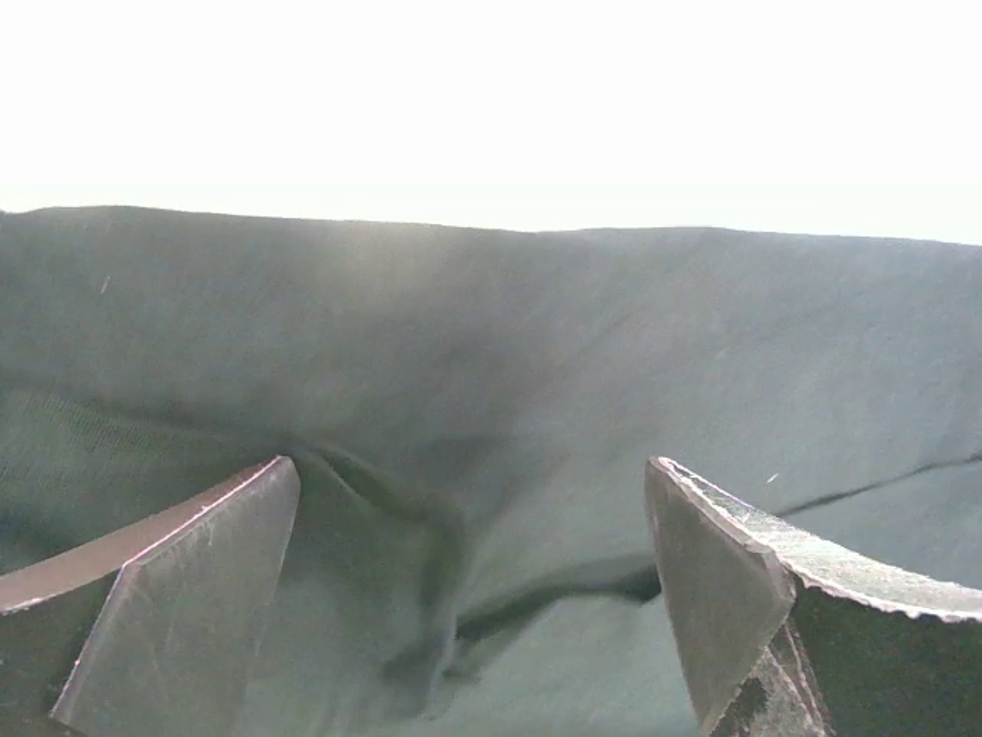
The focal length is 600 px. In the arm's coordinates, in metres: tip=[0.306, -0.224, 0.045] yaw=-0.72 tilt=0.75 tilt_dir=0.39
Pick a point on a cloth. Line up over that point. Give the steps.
Cloth: pixel (502, 375)
Spot straight below the gripper: (428, 436)
Gap right in the image ≈ 0.024 m
Gap up in the image ≈ 0.017 m
Image right, in the arm's axes = (cos(yaw), sin(yaw)) = (cos(-0.72), sin(-0.72)) = (0.752, -0.659)
Image up, in the arm's axes = (-sin(yaw), cos(yaw)) = (0.659, 0.752)
Move = gap right * image right + gap up * image up = 0.024 * (0.752, -0.659) + 0.017 * (0.659, 0.752) = (0.029, -0.003) m
Target = tip + move = (0.306, -0.224) + (0.029, -0.003) = (0.335, -0.227) m
Length of the move = sqrt(0.029^2 + (-0.003)^2) = 0.029 m
Already lined up (within 0.02 m)? 0.029 >= 0.02, so no
